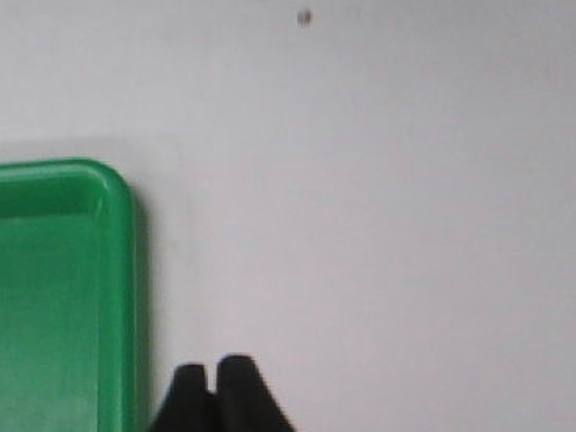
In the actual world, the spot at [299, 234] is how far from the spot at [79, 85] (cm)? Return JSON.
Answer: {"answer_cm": 15.3}
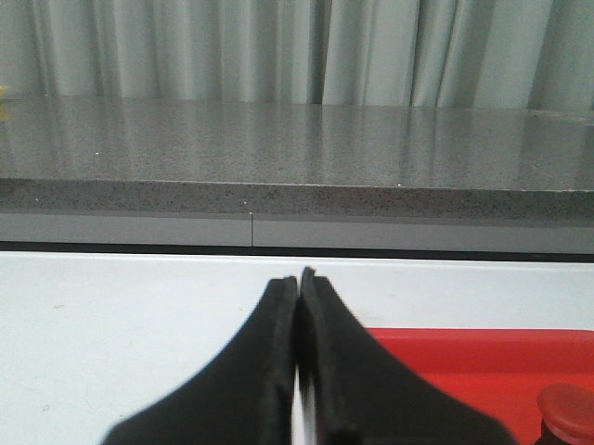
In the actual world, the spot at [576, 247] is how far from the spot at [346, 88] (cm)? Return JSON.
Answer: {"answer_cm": 67.7}
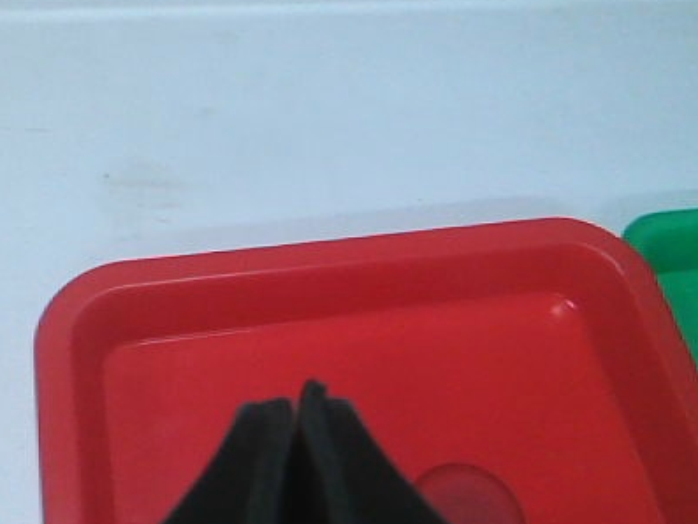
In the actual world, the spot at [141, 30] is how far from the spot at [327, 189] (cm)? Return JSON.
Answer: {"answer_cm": 13.6}
